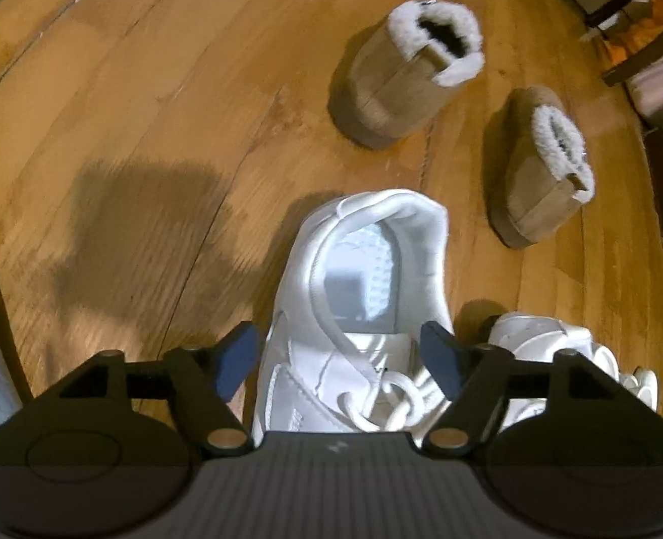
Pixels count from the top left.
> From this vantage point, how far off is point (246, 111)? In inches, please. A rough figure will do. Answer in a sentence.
Point (246, 111) lies at roughly 10 in from the camera.
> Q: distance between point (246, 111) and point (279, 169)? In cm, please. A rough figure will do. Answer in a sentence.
In the real scene, point (246, 111) and point (279, 169) are separated by 5 cm, point to point.
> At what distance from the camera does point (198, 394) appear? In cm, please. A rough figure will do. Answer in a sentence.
The estimated depth of point (198, 394) from the camera is 8 cm.
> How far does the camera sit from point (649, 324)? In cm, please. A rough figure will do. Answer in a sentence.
Looking through the camera, point (649, 324) is about 49 cm away.
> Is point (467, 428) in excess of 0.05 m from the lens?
yes
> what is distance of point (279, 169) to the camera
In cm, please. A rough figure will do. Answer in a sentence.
Point (279, 169) appears at a camera distance of 25 cm.
